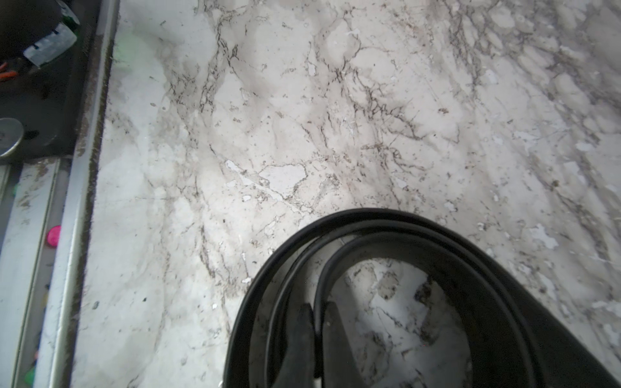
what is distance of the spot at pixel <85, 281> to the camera 4.8 inches
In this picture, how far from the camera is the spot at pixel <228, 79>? 6.9 inches
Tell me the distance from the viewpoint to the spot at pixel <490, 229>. 5.4 inches
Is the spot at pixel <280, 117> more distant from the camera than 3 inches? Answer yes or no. yes
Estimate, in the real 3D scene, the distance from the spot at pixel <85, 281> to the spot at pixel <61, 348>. 1.2 inches
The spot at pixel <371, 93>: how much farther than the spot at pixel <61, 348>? 2.6 inches
